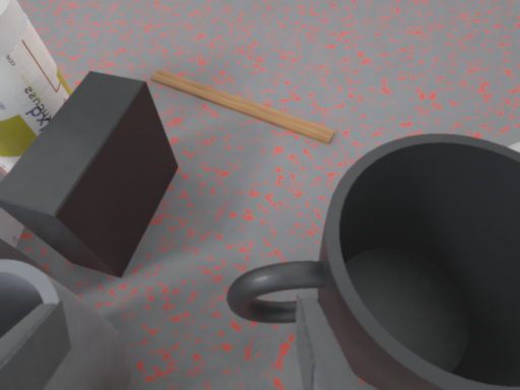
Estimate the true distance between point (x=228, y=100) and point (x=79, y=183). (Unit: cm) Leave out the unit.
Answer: 14.7
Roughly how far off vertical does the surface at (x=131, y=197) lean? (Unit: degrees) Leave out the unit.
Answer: 0
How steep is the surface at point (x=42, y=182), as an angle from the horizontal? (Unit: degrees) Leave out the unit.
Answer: 0
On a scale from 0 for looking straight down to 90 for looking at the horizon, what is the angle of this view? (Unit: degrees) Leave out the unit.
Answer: 32
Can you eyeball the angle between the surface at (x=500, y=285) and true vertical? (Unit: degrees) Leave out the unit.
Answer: 6
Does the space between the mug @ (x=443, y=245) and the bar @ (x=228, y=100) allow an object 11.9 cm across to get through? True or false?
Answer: false
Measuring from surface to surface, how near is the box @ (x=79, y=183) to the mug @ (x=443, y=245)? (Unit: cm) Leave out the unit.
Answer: 7.1
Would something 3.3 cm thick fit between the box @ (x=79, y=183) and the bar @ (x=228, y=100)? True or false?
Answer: true
